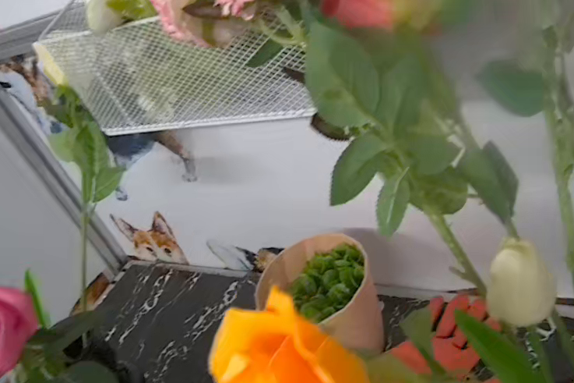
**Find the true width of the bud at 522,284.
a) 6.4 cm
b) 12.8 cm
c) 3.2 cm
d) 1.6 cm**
c)

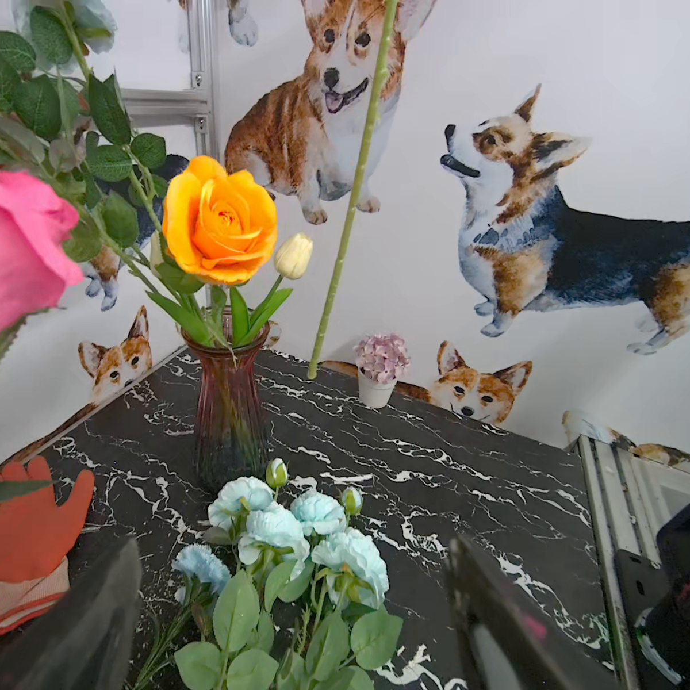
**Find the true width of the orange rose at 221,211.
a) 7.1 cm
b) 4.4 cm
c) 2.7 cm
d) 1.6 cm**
a)

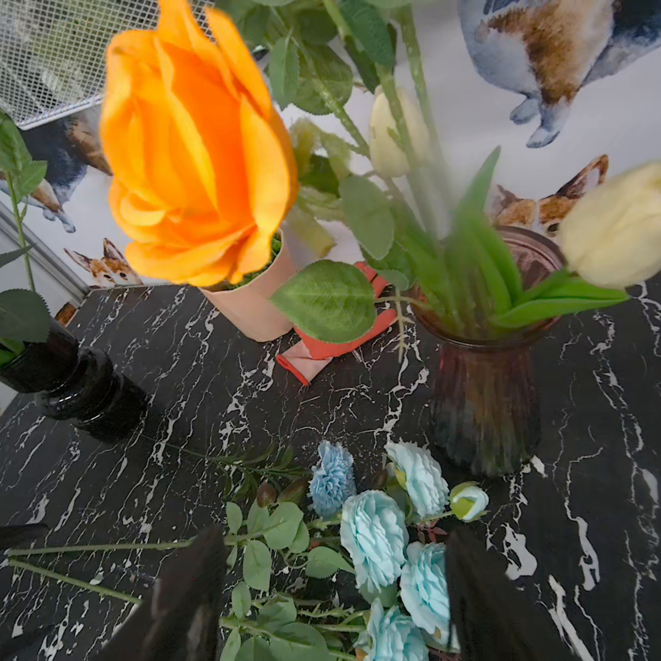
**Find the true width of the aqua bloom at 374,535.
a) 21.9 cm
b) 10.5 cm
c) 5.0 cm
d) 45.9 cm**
c)

